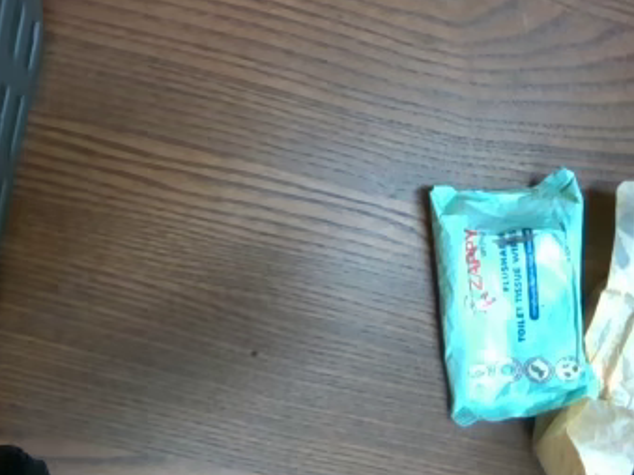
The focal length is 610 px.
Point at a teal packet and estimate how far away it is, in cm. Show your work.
Position in the image: (507, 232)
Edge pixels: (505, 191), (526, 416)
Apparent span = √((526 - 505)² + (416 - 191)²) = 226 px
Actual span ≈ 11.9 cm
Depth = focal length · actual span / apparent span = 610 · 11.9 / 226 = 32.1 cm
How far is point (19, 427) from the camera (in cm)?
31.3
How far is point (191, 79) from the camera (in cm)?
30.7
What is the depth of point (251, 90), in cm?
31.1
